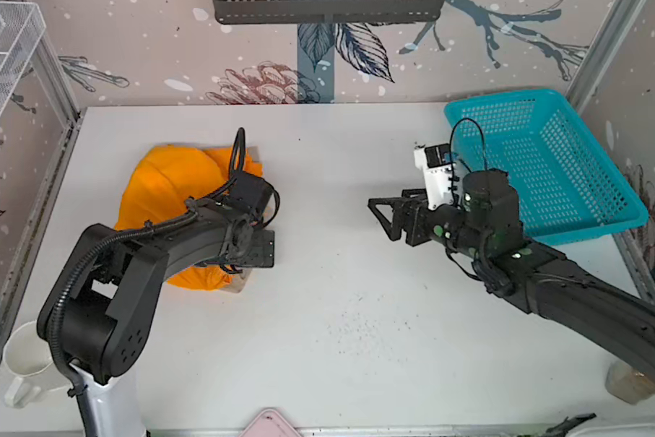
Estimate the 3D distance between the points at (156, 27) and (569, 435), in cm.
98.7
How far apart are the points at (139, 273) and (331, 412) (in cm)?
46.1
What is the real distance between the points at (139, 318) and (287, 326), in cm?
43.0
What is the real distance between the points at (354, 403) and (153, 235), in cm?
47.2
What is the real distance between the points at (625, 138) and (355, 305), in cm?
67.0
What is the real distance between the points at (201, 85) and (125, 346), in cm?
80.4
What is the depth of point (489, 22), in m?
1.106
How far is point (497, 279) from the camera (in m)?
0.637
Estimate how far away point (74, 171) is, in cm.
113.0
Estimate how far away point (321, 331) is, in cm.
89.3
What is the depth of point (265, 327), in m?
0.893
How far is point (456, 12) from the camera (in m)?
1.080
